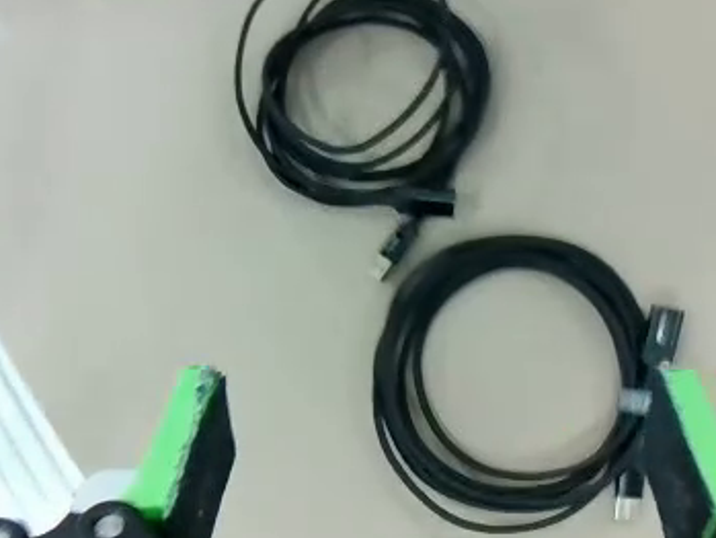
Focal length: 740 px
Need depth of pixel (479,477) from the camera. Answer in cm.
~37.9 cm
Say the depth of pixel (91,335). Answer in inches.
~17.4 in
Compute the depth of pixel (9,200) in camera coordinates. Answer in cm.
~46.9 cm
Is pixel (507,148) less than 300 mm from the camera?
no
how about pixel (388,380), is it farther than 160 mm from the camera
yes
